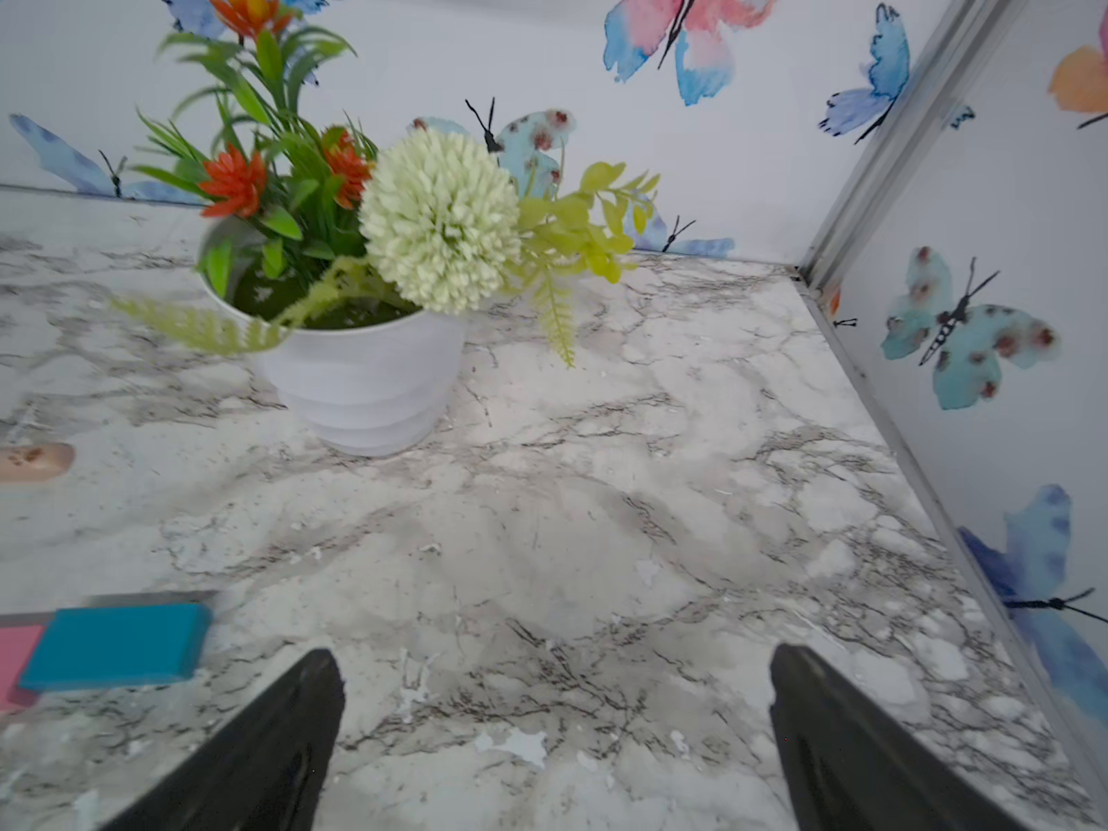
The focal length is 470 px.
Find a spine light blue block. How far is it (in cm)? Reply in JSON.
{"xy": [129, 645], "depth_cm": 20.5}
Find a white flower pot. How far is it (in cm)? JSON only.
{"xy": [365, 382], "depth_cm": 22.4}
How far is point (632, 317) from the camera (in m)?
0.42
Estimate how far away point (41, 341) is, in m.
0.32
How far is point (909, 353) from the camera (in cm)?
43.1
